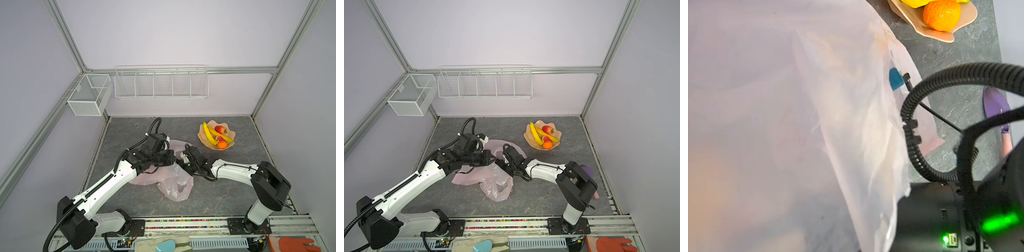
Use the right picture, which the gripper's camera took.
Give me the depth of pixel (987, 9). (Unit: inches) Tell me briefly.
Pixel (987, 9) appears at a camera distance of 23.2 in.

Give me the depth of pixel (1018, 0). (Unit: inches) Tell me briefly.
Pixel (1018, 0) appears at a camera distance of 22.4 in.

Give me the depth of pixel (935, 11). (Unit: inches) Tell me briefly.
Pixel (935, 11) appears at a camera distance of 14.1 in.

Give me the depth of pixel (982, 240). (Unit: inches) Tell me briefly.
Pixel (982, 240) appears at a camera distance of 4.7 in.

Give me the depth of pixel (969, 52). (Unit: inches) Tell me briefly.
Pixel (969, 52) appears at a camera distance of 20.8 in.

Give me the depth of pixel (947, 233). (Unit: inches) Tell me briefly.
Pixel (947, 233) appears at a camera distance of 4.9 in.

